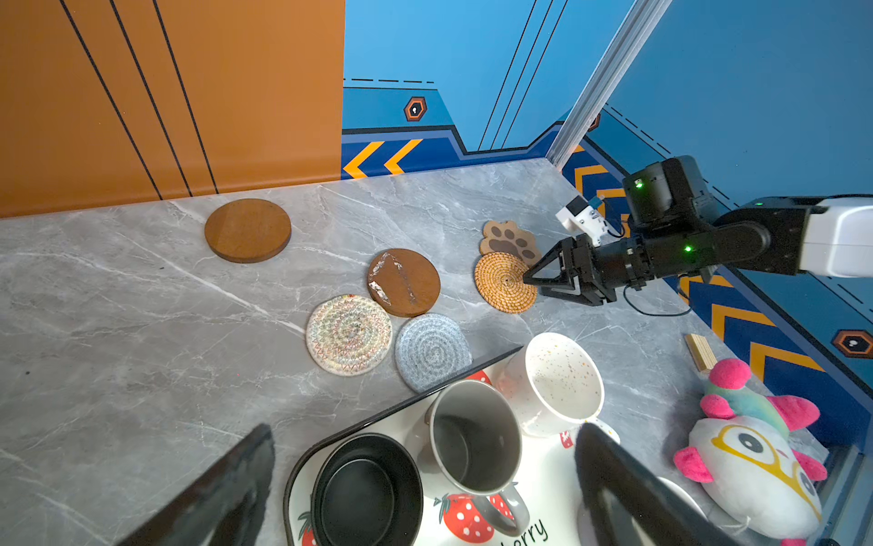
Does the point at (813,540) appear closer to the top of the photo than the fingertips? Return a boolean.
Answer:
False
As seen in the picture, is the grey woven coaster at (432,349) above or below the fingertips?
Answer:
Above
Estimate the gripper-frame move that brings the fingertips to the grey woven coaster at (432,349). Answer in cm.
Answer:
1.2 right, then 18.5 down, then 25.7 forward
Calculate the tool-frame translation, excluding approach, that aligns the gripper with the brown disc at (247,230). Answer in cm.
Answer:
24.8 left, then 6.3 down
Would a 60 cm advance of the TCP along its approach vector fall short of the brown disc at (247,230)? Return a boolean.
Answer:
False
